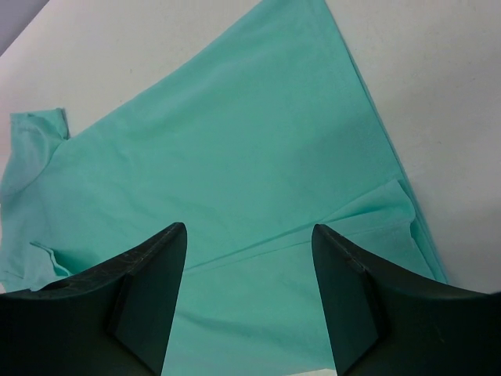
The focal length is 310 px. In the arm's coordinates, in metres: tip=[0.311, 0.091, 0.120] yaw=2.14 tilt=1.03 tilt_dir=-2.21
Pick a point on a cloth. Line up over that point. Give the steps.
Cloth: pixel (260, 142)
Going straight down, the gripper lands at: (317, 218)
Error right in the image ≈ -0.053 m
Error up in the image ≈ 0.068 m
Image right, in the arm's axes = (cos(yaw), sin(yaw)) = (cos(2.14), sin(2.14)) = (-0.539, 0.842)
Image up, in the arm's axes = (-sin(yaw), cos(yaw)) = (-0.842, -0.539)
Move = error right · image right + error up · image up = -0.053 · (-0.539, 0.842) + 0.068 · (-0.842, -0.539) = (-0.029, -0.081) m
New position = tip + move = (0.311, 0.091) + (-0.029, -0.081) = (0.282, 0.010) m
Length of the move = √((-0.029)² + (-0.081)²) = 0.086 m
Lined up before moving (within 0.02 m)? 0.086 ≥ 0.02, so no
